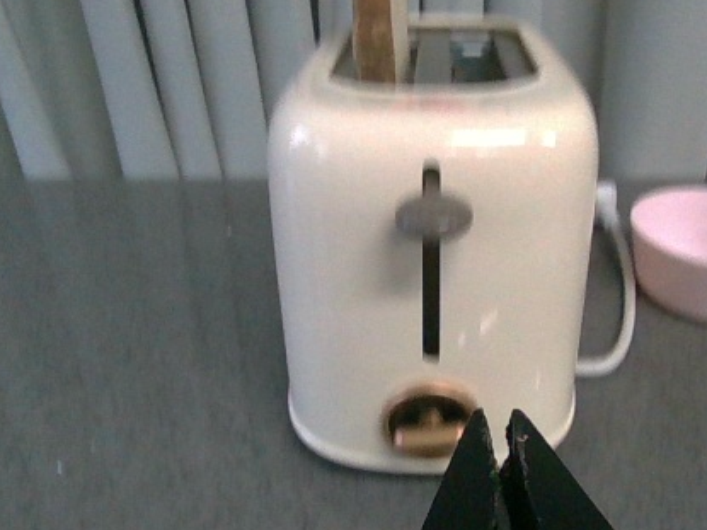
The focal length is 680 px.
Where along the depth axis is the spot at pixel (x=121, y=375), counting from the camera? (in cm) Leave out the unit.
38.1

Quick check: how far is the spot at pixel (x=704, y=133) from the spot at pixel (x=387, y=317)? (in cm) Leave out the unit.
45.6

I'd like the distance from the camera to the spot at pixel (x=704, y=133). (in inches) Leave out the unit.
22.4

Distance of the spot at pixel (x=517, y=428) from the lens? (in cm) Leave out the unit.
8.9

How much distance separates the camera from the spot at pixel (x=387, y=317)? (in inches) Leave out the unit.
9.8

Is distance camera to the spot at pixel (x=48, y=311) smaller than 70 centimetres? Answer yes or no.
Yes.

